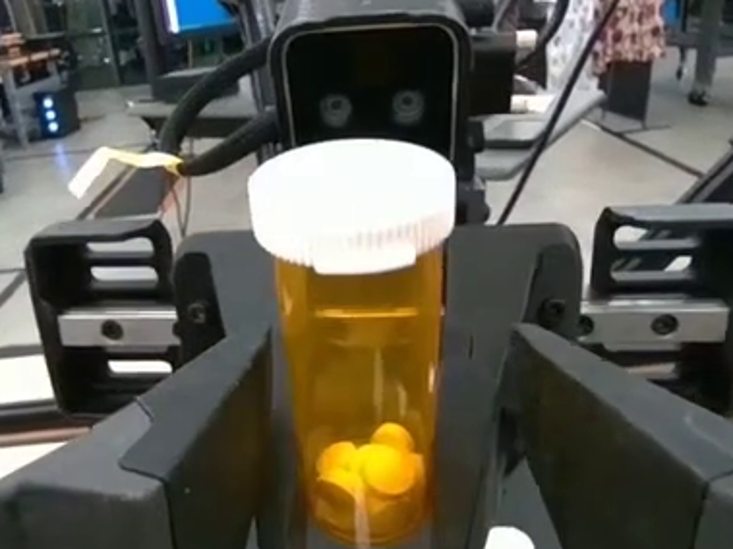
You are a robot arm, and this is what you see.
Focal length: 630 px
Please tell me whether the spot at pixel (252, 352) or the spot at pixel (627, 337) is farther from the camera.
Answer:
the spot at pixel (627, 337)
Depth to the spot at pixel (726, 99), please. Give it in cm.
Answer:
482 cm
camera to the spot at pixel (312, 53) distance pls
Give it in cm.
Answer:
15 cm
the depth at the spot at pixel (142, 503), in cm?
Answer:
5 cm
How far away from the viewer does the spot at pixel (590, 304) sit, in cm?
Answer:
16 cm
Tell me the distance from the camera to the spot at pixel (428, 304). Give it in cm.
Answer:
8 cm
